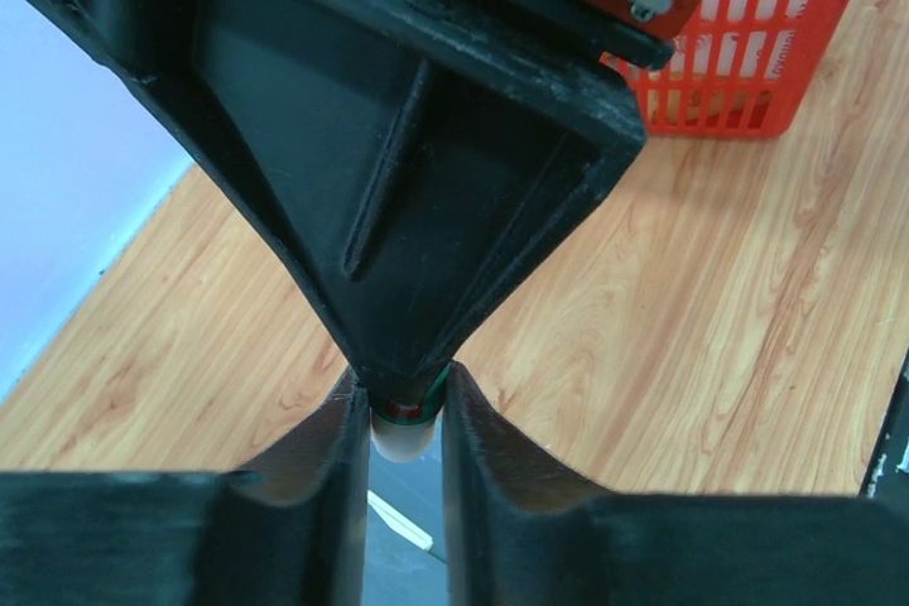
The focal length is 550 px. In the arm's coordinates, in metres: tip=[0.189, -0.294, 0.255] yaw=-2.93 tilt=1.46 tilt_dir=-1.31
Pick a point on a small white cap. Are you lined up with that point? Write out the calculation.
Small white cap: pixel (402, 441)
Going straight down, the gripper lands at: (408, 372)
Error right in the image ~ 0.000 m
Error up in the image ~ -0.022 m
Image right, in the arm's axes = (cos(yaw), sin(yaw)) = (cos(-2.93), sin(-2.93)) = (-0.978, -0.210)
Image up, in the arm's axes = (-sin(yaw), cos(yaw)) = (0.210, -0.978)
Move = error right * image right + error up * image up = 0.000 * (-0.978, -0.210) + (-0.022) * (0.210, -0.978) = (-0.005, 0.022) m
Target = tip + move = (0.189, -0.294) + (-0.005, 0.022) = (0.184, -0.272) m
Length of the move = sqrt((-0.005)**2 + 0.022**2) = 0.023 m
Lined up (within 0.02 m)? 0.023 >= 0.02, so no
